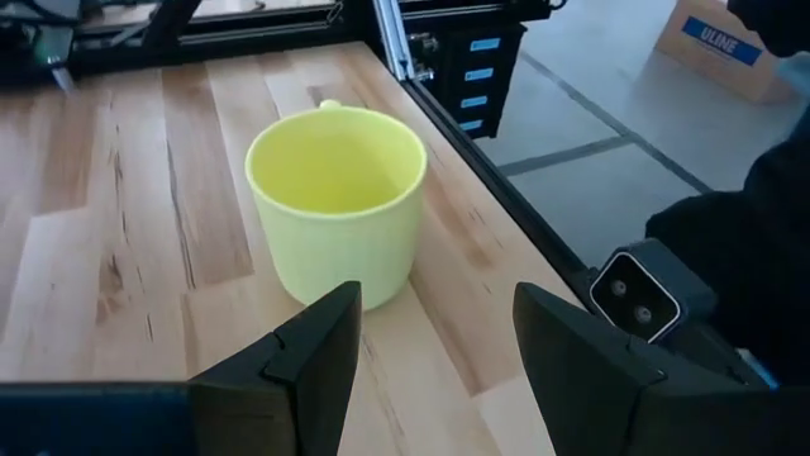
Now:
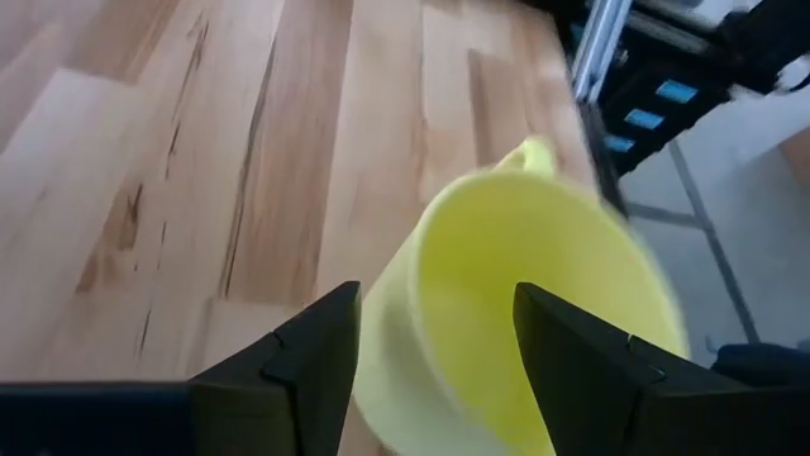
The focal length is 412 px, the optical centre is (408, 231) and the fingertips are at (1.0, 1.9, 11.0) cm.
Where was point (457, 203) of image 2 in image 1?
[268, 147]
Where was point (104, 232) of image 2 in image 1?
[100, 288]
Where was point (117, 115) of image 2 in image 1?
[80, 226]
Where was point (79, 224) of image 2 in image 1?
[82, 290]
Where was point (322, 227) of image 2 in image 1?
[242, 229]
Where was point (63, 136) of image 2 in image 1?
[51, 251]
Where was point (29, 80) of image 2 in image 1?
[16, 232]
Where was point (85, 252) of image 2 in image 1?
[93, 303]
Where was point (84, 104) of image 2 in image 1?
[56, 230]
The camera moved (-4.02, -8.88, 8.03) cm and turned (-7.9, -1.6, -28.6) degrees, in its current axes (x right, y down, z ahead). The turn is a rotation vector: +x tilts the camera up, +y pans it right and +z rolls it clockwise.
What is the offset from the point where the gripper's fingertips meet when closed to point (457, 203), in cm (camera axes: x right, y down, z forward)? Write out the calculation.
In image 1: (268, 147)
Lens distortion: small
With the camera's turn undone = (268, 147) rotated by (7.9, 1.6, 28.6) degrees = (347, 31)
Disparity in y = 31 - 203 = -172 px
Pixels from centre = 31 - 231 = -200 px
Depth = (focal length · move down - pixels from centre · move ahead) / disparity = (412 · (-8.88) - (-200) · 8.03) / (-172) = (-3658.56 - (-1606)) / (-172) = -2052.56 / (-172) = 11.9 cm
Right of the camera = (x - centre x) · depth / focal length = (457 - 408) · 11.9 / 412 = 1.4 cm
Down from the camera = (y - centre y) · depth / focal length = (203 - 231) · 11.9 / 412 = -0.8 cm
Offset = (right, down, depth) - fingertips = (1.4, -0.8, 11.9) - (1.0, 1.9, 11.0) = (0.4, -2.7, 0.9) cm
Between the fingers? no
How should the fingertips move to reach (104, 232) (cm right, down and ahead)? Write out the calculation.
In image 1: (100, 288)
Lens distortion: small
With the camera's turn undone = (100, 288) rotated by (7.9, 1.6, 28.6) degrees = (137, 82)
Disparity in y = 82 - 232 = -150 px
Pixels from centre = 82 - 231 = -149 px
Depth = (focal length · move down - pixels from centre · move ahead) / disparity = (412 · (-8.88) - (-149) · 8.03) / (-150) = (-3658.56 - (-1196.47)) / (-150) = -2462.09 / (-150) = 16.4 cm
Right of the camera ≈ -12.3 cm
Down from the camera ≈ 0.0 cm
Offset = (right, down, depth) - fingertips = (-12.3, 0.0, 16.4) - (1.0, 1.9, 11.0) = (-13.3, -1.9, 5.4) cm
Between the fingers? no
